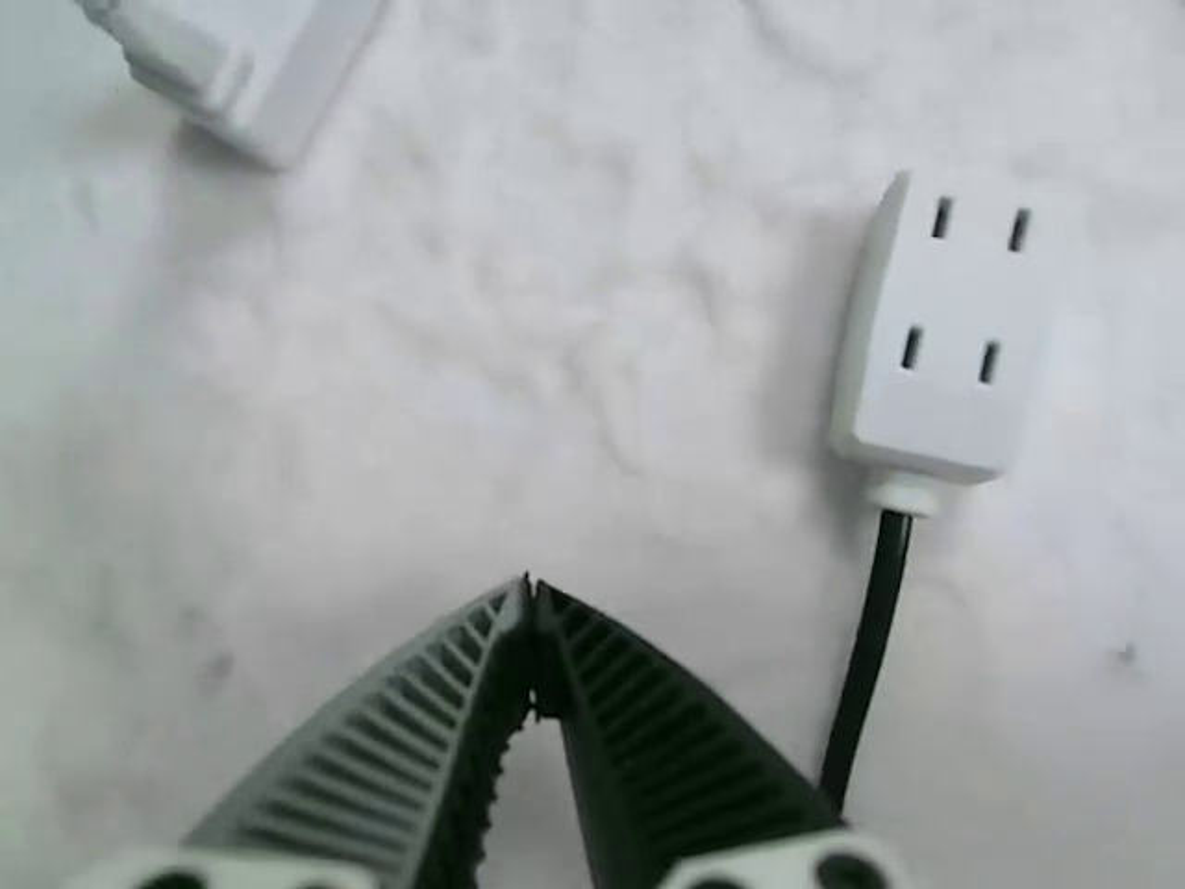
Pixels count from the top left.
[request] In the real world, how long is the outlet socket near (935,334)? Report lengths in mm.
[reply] around 40 millimeters
